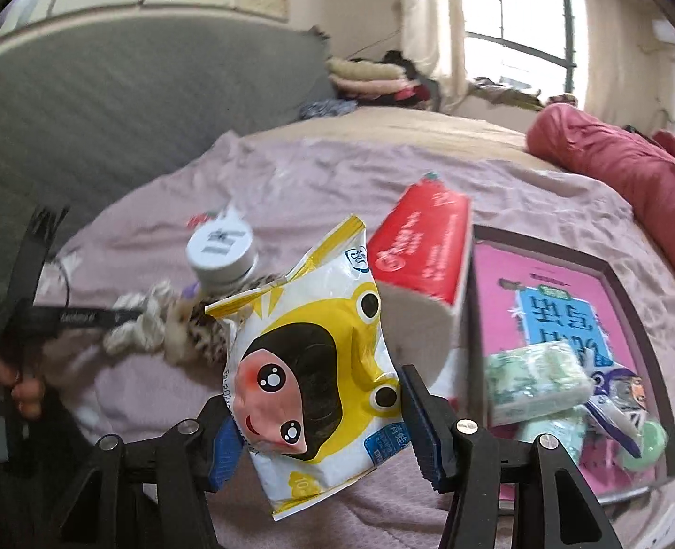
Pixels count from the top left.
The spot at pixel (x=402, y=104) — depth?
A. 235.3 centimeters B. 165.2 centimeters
B
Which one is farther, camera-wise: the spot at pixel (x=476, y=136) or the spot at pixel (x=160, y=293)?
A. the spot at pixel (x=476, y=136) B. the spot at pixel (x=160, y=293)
A
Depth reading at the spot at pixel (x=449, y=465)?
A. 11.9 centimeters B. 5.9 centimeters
B
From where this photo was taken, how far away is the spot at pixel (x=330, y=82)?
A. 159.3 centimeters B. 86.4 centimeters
A
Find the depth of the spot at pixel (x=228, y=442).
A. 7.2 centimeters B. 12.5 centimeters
A
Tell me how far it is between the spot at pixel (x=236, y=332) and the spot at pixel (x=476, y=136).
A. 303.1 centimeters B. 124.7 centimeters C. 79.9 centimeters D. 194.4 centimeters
B
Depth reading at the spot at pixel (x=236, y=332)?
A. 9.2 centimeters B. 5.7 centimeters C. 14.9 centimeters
A
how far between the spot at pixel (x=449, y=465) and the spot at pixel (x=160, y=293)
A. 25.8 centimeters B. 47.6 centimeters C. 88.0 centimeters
A
